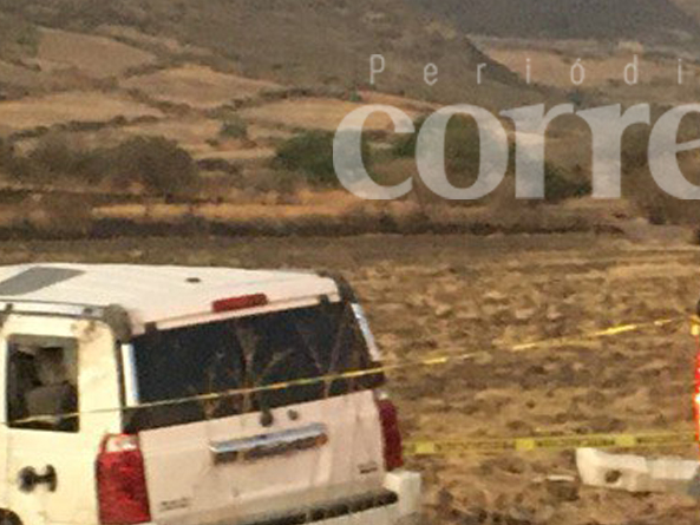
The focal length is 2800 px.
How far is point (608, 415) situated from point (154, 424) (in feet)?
33.4

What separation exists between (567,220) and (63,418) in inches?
2117

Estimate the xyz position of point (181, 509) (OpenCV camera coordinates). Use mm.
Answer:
(-725, 1065, 12290)

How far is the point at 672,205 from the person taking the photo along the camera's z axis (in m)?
66.1

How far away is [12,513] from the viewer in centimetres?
1260

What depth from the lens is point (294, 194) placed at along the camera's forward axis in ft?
232

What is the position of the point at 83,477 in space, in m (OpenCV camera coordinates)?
(-1.14, 0.92, 12.24)

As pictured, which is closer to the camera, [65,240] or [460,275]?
[460,275]

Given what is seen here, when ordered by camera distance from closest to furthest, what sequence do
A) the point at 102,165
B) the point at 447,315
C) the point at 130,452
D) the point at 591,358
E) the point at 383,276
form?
the point at 130,452
the point at 591,358
the point at 447,315
the point at 383,276
the point at 102,165

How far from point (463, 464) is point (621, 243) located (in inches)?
1536

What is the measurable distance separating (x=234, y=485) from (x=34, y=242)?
40.3m

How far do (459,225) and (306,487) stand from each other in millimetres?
49984

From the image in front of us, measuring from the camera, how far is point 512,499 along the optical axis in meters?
16.8

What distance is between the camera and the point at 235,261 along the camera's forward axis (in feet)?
149

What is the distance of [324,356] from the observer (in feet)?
42.9

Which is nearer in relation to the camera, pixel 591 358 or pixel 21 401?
pixel 21 401

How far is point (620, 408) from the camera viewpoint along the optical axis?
22.5 meters

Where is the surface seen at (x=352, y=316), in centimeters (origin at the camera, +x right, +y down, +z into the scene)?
(1, 26, 1331)

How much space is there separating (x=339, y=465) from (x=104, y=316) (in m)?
1.36

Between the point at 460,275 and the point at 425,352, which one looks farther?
the point at 460,275

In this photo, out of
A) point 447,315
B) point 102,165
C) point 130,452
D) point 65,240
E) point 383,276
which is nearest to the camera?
point 130,452

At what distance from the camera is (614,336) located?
102 feet

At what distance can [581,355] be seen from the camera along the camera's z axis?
28232 mm
